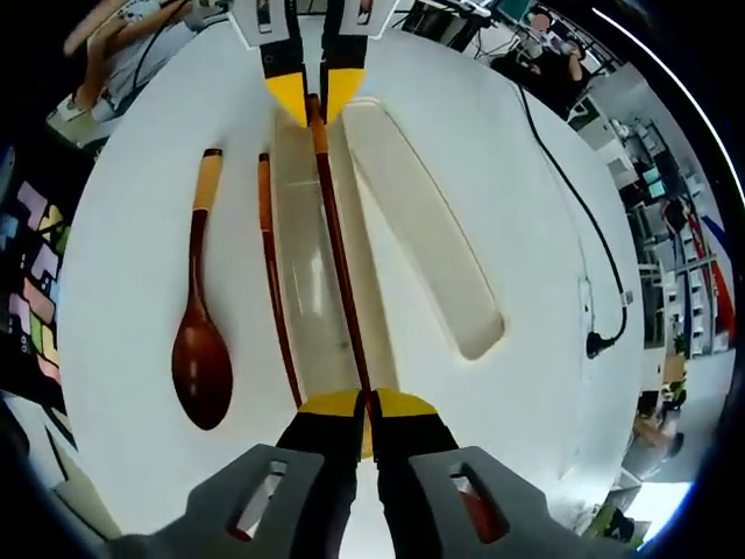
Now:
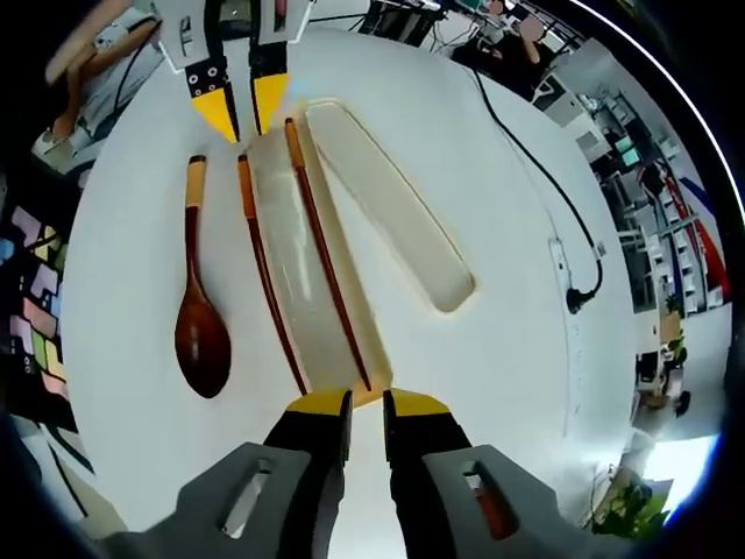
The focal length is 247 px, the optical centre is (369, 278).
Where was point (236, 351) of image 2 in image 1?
[239, 379]
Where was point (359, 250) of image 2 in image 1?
[386, 281]
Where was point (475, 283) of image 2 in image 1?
[504, 327]
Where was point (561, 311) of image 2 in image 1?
[580, 356]
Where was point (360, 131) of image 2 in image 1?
[399, 138]
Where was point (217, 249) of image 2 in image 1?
[224, 263]
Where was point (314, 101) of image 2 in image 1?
[354, 100]
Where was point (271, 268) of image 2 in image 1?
[285, 292]
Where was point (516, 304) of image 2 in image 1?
[539, 347]
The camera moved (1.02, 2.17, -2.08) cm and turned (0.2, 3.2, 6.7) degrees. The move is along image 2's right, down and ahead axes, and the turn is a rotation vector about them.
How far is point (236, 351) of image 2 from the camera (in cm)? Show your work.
In image 1: (239, 379)
Lens distortion: too large to triangulate
Estimated depth ≈ 13.7 cm
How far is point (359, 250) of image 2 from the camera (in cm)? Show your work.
In image 1: (386, 281)
Lens distortion: small
Without the rotation = (386, 281) rotated by (-0.2, -3.2, -6.7) degrees = (372, 281)
Disparity in y = 281 - 250 = 31 px
Pixels from centre = 281 - 278 = 3 px
Depth = (focal length · move down - pixels from centre · move ahead) / disparity = (247 · 2.17 - 3 · (-2.08)) / 31 = (535.99 - (-6.24)) / 31 = 542.23 / 31 = 17.5 cm
